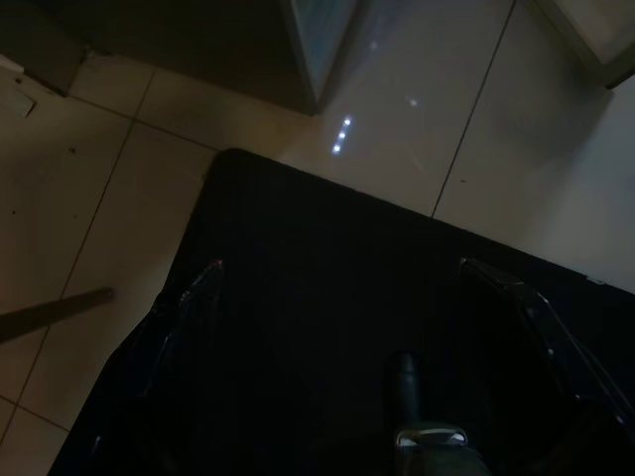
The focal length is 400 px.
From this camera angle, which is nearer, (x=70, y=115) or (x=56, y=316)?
(x=56, y=316)

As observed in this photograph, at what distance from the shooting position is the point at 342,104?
28.66 inches

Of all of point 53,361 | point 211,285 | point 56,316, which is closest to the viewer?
point 211,285

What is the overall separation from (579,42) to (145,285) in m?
0.876

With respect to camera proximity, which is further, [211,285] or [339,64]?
[339,64]

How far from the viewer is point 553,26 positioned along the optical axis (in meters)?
0.704

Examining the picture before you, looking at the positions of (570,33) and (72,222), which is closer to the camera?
(570,33)

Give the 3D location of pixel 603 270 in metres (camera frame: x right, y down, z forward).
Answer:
(0.469, 0.051, 0.640)

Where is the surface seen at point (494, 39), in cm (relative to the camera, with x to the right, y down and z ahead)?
(32.3, -36.2, 71.2)

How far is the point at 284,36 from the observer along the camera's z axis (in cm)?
48.4

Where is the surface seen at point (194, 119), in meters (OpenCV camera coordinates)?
(-0.242, -0.237, 0.786)

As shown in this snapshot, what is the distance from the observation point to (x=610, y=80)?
63.2 centimetres

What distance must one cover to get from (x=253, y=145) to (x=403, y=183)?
0.289 meters

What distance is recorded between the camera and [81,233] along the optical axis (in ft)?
2.591

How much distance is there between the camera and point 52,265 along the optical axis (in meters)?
0.789

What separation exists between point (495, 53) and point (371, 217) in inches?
14.77

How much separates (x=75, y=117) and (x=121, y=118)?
103 mm

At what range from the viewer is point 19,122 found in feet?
2.730

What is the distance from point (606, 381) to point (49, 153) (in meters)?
0.988

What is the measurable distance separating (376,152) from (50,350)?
2.385 ft

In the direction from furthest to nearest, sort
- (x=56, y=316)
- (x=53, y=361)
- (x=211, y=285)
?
(x=53, y=361) → (x=56, y=316) → (x=211, y=285)

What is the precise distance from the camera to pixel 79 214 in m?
0.796

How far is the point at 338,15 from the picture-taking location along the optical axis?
0.646 meters
